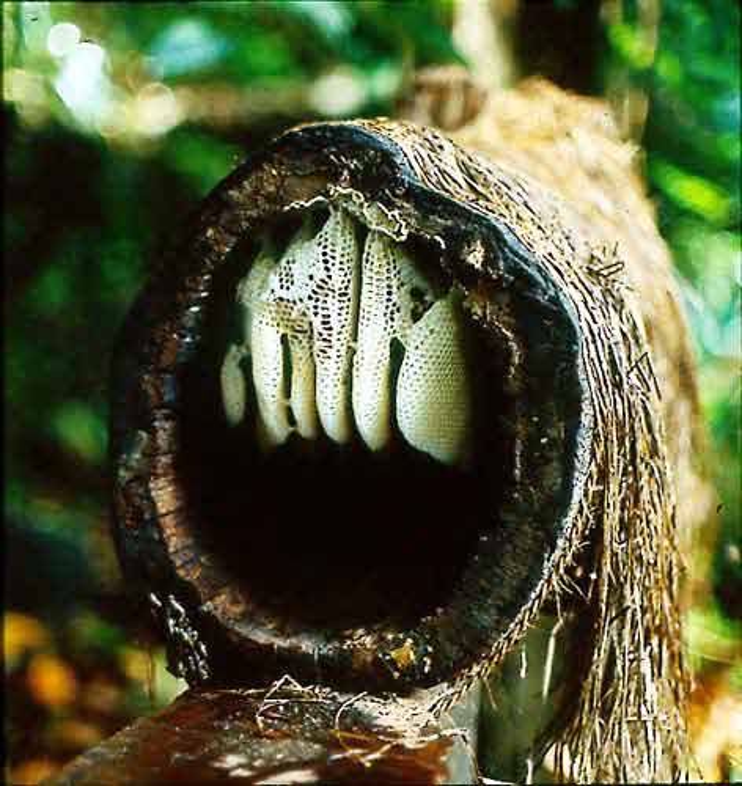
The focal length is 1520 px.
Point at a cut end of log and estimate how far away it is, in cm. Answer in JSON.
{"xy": [345, 426], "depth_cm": 99.8}
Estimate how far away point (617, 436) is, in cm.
96.9
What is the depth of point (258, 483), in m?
1.052
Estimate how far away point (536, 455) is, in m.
0.887
